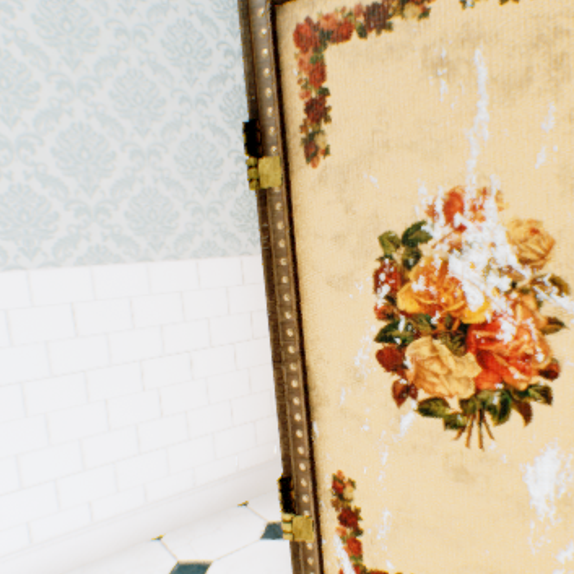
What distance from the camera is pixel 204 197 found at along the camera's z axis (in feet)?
7.75

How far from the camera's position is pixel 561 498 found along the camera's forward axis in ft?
3.87

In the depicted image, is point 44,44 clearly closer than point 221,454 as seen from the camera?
Yes

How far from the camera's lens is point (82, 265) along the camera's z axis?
82.4 inches

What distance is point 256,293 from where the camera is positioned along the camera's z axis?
2.50m

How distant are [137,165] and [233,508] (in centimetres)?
158

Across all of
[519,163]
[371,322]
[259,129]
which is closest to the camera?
[519,163]

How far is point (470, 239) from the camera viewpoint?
4.04 feet

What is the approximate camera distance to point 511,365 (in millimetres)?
1210

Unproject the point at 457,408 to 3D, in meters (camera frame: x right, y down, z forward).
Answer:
(0.44, 0.31, 1.28)

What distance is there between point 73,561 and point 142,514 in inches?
11.4

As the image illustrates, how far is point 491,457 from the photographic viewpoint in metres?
1.25

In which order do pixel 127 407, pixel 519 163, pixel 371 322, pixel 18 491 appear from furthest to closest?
pixel 127 407 → pixel 18 491 → pixel 371 322 → pixel 519 163

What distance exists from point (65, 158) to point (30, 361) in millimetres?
769

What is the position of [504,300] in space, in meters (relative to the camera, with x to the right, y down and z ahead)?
(0.52, 0.03, 1.21)

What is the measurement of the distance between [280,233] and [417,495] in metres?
0.80

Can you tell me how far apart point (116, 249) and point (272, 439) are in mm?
1153

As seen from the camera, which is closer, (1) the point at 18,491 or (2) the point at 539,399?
(2) the point at 539,399

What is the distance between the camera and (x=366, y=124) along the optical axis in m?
1.33

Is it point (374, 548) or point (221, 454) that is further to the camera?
point (221, 454)

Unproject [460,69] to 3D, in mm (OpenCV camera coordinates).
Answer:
(408, -501, 1211)

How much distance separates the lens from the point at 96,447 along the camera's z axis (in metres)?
2.11

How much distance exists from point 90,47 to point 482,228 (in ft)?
5.54
